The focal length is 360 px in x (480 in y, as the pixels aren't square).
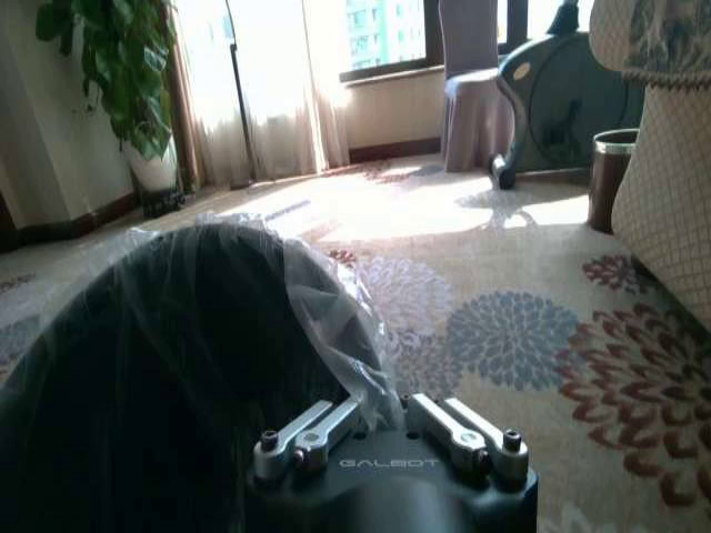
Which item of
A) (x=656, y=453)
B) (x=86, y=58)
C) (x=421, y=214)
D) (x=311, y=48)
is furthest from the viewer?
(x=311, y=48)

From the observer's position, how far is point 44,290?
175.3 cm

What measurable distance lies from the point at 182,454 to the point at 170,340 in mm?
50

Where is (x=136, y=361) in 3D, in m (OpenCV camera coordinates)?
(-0.121, 0.035, 0.195)

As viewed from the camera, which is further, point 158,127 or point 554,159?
point 158,127

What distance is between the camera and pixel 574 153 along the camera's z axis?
1.935 metres

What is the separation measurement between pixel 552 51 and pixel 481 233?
3.052 ft

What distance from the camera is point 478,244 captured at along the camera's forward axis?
4.760 feet

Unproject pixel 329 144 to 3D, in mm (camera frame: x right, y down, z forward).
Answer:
(-242, -790, 2937)

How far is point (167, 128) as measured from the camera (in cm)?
246.2

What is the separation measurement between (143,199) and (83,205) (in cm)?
37.4

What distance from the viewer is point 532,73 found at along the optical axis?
1889 mm

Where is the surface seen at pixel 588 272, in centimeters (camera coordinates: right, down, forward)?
(74.3, -0.6, 117.0)

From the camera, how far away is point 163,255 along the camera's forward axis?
7.82 inches

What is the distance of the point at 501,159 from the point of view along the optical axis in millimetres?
2122

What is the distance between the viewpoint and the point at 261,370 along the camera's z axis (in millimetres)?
212

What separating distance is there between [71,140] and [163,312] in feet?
9.476

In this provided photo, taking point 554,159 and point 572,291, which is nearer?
point 572,291

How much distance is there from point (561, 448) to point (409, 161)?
2.231 meters

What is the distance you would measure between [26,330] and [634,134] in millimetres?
2465

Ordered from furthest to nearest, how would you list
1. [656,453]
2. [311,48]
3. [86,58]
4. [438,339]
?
[311,48] → [86,58] → [438,339] → [656,453]

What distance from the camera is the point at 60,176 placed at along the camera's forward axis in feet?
7.574
